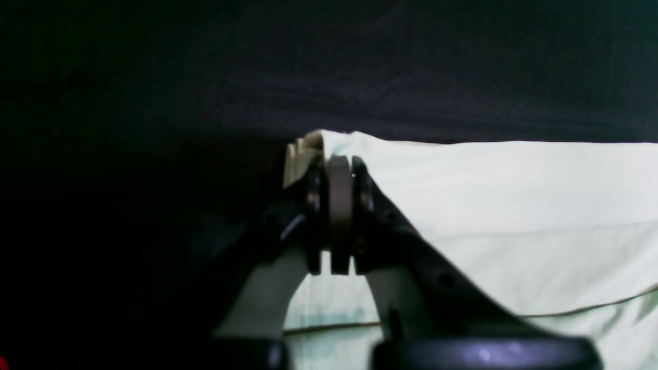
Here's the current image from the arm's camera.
**Report the depth value at the spot at pixel (505,297). No need to be exact.**
197 millimetres

**Could you check which is nearer to the camera, the spot at pixel (359,51) or the spot at pixel (585,318)?**
The spot at pixel (359,51)

**What's the camera depth reading for the spot at pixel (594,285)? No need to be exact.**
202 millimetres

**What's the distance from my viewpoint to the spot at pixel (503,298)? No need to be exact.**
197 millimetres

**What's the z-distance of the spot at pixel (434,112) from the camera? No need to be exact.**
179 millimetres

**How far away from the viewer does the spot at pixel (197,100) sit? No need to be exact.**
164 millimetres

